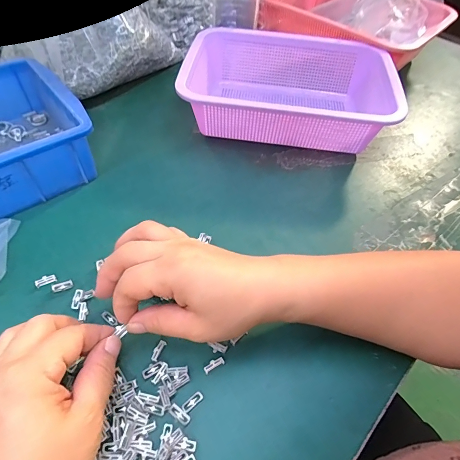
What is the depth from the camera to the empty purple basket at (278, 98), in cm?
44.6
